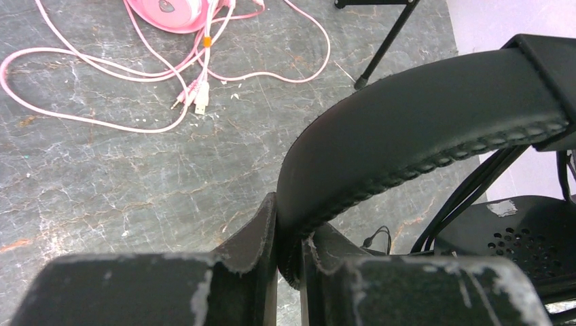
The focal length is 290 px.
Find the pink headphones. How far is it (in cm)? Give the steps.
Location: (176, 16)
Edges: (140, 16), (206, 16)
Size in pixels = 206 − 140 = 66 px
True size ≈ 7.7 cm
Depth = focal length × true size / size in pixels = 290 × 7.7 / 66 = 33.8 cm
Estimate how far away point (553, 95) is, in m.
0.063
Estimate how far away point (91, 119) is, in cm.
32.2
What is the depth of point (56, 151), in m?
0.302
